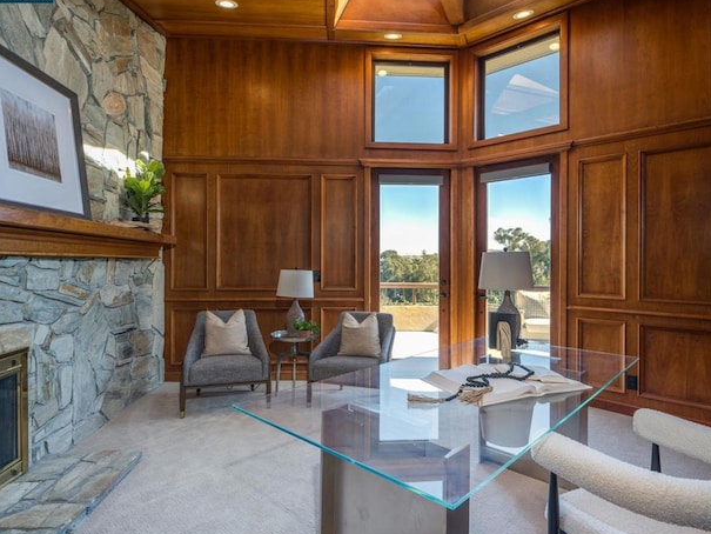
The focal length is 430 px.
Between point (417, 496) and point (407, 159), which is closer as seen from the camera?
point (417, 496)

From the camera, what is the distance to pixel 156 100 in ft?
14.0

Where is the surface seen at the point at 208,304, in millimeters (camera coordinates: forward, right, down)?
(4467, -1526, 384)

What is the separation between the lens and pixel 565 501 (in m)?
1.32

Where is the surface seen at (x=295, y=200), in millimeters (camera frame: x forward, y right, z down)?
(4552, -634, -703)

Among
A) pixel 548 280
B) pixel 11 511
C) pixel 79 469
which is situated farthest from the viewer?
pixel 548 280

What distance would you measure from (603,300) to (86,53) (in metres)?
4.62

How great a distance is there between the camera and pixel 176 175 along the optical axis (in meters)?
4.48

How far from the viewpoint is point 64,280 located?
2.85 metres

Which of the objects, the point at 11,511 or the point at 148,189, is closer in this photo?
the point at 11,511

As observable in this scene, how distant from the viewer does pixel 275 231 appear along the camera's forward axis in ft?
14.9

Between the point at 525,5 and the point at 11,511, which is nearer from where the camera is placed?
the point at 11,511

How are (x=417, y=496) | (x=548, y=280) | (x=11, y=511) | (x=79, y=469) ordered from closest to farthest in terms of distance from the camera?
(x=417, y=496) < (x=11, y=511) < (x=79, y=469) < (x=548, y=280)

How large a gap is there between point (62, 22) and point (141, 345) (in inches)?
103

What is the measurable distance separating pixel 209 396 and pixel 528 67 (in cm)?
436

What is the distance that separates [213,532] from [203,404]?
1.88m

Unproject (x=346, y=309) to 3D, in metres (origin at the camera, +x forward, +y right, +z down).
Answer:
(4.56, -0.10, 0.45)

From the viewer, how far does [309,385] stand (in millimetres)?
2188

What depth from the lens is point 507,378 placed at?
201 cm

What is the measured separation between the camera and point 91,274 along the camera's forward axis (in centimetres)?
317

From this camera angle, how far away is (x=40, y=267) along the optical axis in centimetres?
262

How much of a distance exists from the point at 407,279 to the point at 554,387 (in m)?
2.79

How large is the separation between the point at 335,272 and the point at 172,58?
277cm
